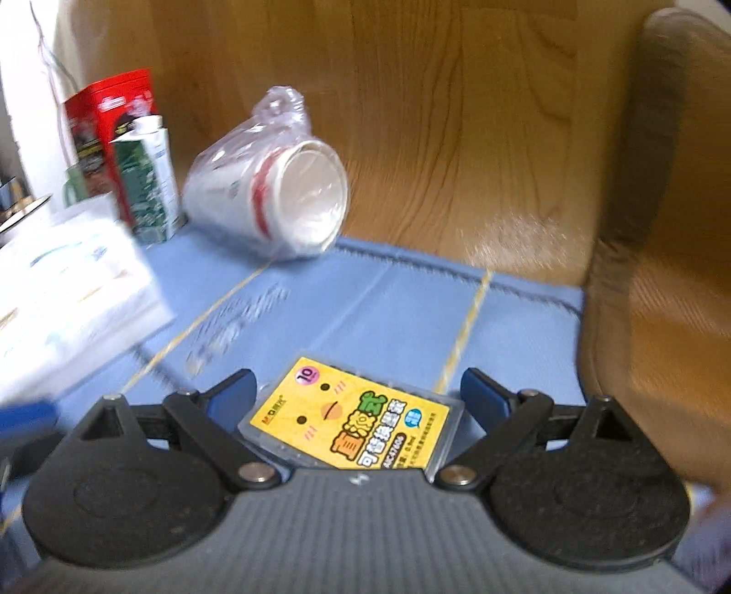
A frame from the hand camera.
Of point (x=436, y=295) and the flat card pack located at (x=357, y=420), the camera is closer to the flat card pack located at (x=357, y=420).
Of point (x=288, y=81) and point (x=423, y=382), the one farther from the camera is point (x=288, y=81).
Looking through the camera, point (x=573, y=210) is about 23.6cm away.
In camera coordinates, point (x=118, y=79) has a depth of 23.4cm.
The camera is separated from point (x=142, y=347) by 19.0cm.
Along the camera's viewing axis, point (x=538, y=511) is 4.1cm out.
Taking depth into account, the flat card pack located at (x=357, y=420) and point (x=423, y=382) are 4.1cm apart.
